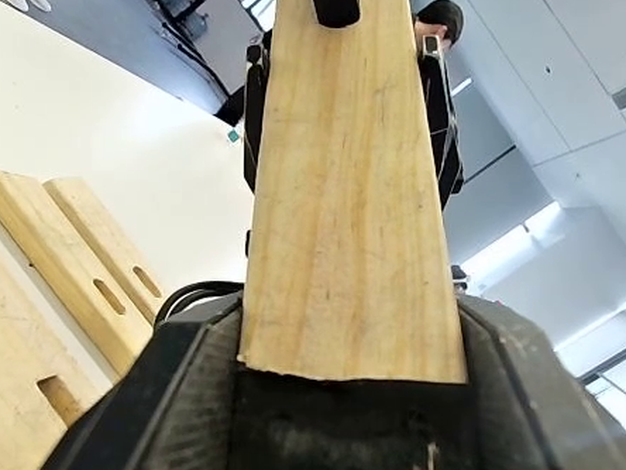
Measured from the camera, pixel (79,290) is 0.311 metres away.
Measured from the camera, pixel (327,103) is 0.111 metres away.
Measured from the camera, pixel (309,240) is 0.091 metres away.
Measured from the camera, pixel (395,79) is 0.111 metres away.
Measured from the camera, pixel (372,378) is 0.074 metres away.
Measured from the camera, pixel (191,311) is 0.084 metres away.
